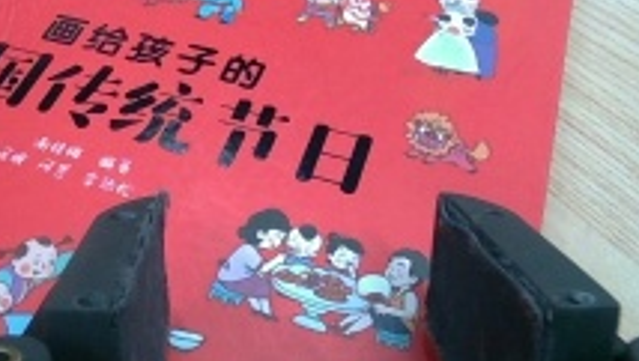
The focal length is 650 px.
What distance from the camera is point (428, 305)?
10.7cm

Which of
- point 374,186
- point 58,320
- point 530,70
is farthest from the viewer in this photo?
point 530,70

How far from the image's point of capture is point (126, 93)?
139 millimetres

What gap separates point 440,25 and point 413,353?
0.082 m

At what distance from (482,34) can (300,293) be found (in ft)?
0.259

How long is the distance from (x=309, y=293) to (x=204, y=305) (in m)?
0.018

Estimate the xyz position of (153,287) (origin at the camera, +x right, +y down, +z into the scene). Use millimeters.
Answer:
(-22, 14, 83)

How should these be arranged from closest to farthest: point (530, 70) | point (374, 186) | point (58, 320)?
1. point (58, 320)
2. point (374, 186)
3. point (530, 70)

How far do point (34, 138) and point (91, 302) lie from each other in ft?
0.255

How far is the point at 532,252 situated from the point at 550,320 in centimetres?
1.2

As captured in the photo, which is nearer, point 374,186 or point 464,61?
point 374,186

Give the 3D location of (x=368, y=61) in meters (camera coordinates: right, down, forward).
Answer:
(0.010, -0.026, 0.148)

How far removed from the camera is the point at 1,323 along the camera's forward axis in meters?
0.106

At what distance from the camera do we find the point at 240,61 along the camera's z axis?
14.6cm

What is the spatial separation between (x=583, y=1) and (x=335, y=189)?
0.098m

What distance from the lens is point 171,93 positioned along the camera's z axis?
140mm

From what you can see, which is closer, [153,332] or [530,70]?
[153,332]

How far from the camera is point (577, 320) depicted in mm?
68

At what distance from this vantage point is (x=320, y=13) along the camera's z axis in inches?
6.18

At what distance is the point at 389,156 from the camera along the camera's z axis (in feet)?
0.434

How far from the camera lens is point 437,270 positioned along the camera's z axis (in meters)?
0.093

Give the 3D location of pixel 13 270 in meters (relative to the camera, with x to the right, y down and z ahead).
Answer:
(-0.056, 0.016, 0.112)

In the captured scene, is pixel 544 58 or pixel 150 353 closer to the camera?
pixel 150 353
